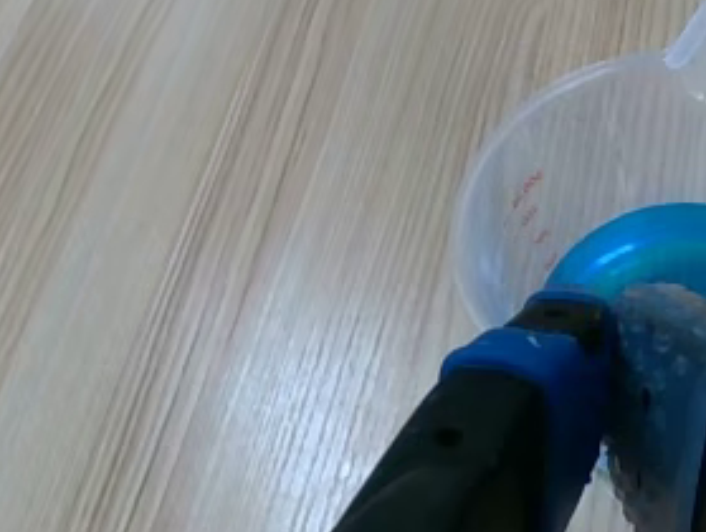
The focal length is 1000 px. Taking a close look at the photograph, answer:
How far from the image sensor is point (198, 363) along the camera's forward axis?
0.347 metres

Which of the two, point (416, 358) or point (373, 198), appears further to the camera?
point (373, 198)

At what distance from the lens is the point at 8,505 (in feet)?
1.127

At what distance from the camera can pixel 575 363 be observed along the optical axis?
0.345ft

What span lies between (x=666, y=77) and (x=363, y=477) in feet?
0.484

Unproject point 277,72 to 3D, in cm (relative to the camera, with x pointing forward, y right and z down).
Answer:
(41.2, -2.9, -7.6)

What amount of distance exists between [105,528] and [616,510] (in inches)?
6.38

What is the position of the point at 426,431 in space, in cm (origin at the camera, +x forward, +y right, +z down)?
(9.0, 0.7, 1.5)

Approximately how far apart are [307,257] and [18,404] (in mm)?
113

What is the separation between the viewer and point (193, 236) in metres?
0.380

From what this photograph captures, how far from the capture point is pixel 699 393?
9.8 cm

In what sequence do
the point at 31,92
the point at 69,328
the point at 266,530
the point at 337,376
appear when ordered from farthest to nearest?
the point at 31,92, the point at 69,328, the point at 337,376, the point at 266,530

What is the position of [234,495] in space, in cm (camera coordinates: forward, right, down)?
(31.4, -3.6, 7.1)

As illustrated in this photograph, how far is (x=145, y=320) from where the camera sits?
366 millimetres

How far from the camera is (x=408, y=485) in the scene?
81mm

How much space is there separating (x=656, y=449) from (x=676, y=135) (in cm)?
15.2

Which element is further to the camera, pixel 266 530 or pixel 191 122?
pixel 191 122

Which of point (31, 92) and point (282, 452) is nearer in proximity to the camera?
point (282, 452)

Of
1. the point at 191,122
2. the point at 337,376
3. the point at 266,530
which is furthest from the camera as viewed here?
the point at 191,122

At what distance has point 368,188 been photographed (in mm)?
362

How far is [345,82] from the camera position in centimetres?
39.6

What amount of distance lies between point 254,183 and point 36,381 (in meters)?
0.104

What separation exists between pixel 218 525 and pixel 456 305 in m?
0.101
